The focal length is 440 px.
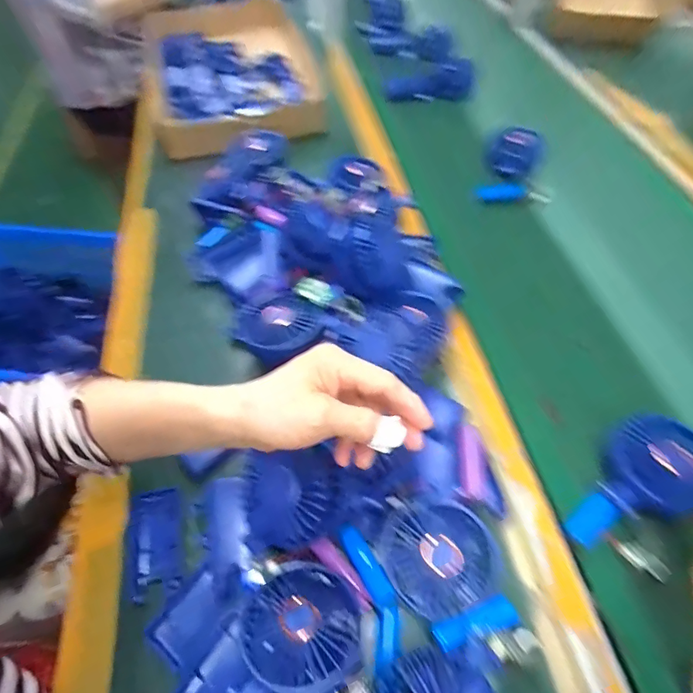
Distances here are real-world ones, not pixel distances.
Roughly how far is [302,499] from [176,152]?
753 mm

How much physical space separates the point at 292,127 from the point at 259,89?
0.735ft

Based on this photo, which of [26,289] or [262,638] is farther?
[26,289]

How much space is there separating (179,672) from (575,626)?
31.5 centimetres

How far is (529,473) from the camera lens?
0.423 metres

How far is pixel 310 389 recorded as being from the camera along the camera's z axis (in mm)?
255

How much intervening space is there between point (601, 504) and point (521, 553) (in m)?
0.091

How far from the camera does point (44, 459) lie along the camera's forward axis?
314mm

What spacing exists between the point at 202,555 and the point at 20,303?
4.053ft

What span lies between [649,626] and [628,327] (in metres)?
0.373

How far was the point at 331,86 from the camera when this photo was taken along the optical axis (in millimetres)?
945

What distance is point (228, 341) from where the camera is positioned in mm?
522

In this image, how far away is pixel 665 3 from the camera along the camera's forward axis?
1.130m

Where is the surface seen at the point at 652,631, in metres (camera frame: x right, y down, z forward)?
(0.234, 0.220, 0.348)

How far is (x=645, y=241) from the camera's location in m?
0.577

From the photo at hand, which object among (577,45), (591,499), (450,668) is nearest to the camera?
(450,668)

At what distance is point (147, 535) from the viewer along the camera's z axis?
380 millimetres

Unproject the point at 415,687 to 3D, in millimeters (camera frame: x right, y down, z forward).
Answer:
(48, 242, 305)

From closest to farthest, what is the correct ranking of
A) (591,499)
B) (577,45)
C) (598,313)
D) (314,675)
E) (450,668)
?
(314,675), (450,668), (591,499), (598,313), (577,45)

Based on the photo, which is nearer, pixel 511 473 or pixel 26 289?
pixel 511 473

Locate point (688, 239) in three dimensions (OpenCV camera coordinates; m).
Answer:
(0.407, -0.127, 0.562)

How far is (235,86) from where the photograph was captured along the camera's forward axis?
0.922 m

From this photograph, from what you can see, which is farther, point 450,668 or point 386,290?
point 386,290
